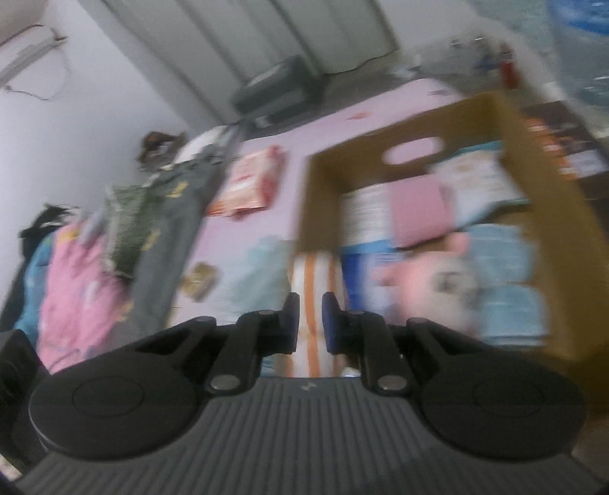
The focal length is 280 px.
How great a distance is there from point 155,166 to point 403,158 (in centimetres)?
317.9

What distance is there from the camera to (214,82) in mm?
2597

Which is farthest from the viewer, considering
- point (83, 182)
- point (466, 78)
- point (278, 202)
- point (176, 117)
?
point (176, 117)

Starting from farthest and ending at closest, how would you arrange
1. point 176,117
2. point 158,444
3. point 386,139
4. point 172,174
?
point 176,117 → point 172,174 → point 386,139 → point 158,444

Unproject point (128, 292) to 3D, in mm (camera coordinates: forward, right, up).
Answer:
(688, -521, -177)

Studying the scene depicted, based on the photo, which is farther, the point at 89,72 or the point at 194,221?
the point at 89,72

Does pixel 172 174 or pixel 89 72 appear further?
pixel 89 72

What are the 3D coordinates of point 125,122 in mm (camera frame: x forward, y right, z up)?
(2680, -2183, 1302)

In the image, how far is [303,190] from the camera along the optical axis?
14.50 inches

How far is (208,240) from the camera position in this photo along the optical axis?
2.088ft

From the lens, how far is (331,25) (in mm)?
1898

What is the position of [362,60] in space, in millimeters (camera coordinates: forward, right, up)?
(2139, 475, 1501)

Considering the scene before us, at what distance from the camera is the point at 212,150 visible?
0.820m

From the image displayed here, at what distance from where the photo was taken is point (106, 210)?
3.210 feet

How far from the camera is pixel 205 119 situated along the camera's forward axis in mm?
2972

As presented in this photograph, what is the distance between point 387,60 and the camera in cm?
192.7

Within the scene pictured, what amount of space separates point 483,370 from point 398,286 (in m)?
0.192

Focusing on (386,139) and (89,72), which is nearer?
(386,139)

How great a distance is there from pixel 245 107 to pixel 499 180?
7.283ft

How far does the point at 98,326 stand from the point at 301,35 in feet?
8.120

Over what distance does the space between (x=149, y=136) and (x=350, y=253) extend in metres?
3.335

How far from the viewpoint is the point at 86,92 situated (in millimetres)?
2222

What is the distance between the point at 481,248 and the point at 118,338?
0.726 metres
